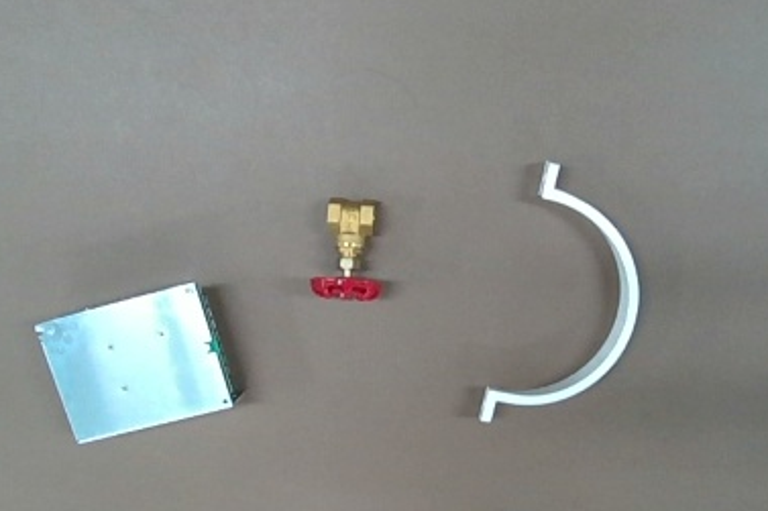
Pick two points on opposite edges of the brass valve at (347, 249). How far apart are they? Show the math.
Actual span ≈ 5.3 cm
Endpoints: (345, 275), (353, 203)
Apparent span = sqrt((353 - 345)^2 + (275 - 203)^2) = 72 px
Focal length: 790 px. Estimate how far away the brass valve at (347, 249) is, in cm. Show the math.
Depth = focal length * actual span / apparent span = 790 * 5.3 / 72 = 58.2 cm
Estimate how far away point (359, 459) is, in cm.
63.8
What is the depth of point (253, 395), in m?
0.63
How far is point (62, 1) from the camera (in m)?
0.58
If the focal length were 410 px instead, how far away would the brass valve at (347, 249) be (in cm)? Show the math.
Depth = focal length * actual span / apparent span = 410 * 5.3 / 72 = 30.2 cm
